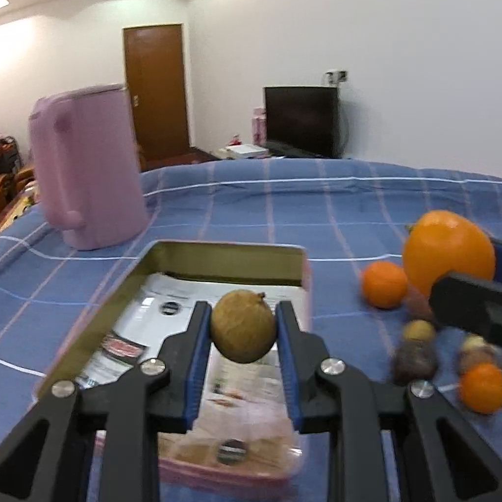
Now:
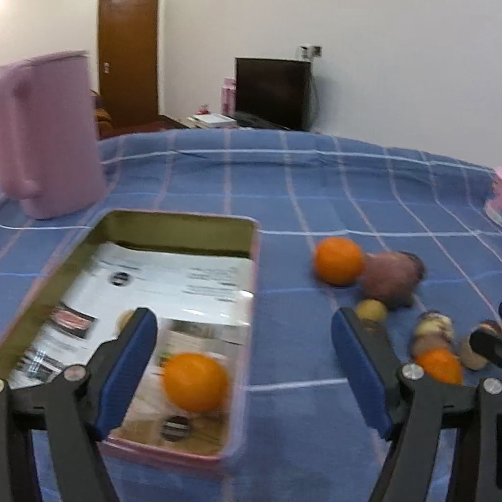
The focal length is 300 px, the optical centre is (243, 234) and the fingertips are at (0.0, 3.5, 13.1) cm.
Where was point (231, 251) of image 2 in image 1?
[278, 279]
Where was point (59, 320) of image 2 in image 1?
[109, 348]
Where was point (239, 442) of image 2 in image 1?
[298, 462]
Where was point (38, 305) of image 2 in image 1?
[89, 333]
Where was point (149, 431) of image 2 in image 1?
[204, 455]
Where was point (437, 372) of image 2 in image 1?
[482, 386]
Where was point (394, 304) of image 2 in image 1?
[441, 323]
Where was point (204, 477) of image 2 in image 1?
[260, 498]
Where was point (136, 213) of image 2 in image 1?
[183, 243]
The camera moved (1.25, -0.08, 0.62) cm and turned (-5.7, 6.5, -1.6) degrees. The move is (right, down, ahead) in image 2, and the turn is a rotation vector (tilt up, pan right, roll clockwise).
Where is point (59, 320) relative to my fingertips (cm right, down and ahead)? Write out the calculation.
Same point in image 1: (109, 348)
Lens distortion: too large to triangulate
Depth by eye ≈ 19.4 cm
Right of the camera ≈ -14.2 cm
Down from the camera ≈ 6.6 cm
Offset = (right, down, depth) − fingertips = (-14.2, 6.6, 19.4) − (0.0, 3.5, 13.1) = (-14.2, 3.1, 6.3) cm
Would closing now pinch that exact spot? no
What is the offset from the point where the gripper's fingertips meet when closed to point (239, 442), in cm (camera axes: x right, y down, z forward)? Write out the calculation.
Same point in image 1: (298, 462)
Lens distortion: too large to triangulate
Depth by eye ≈ 11.1 cm
Right of the camera ≈ -0.2 cm
Down from the camera ≈ 9.3 cm
Offset = (right, down, depth) − fingertips = (-0.2, 9.3, 11.1) − (0.0, 3.5, 13.1) = (-0.2, 5.8, -2.0) cm
Would closing now pinch that exact spot? no
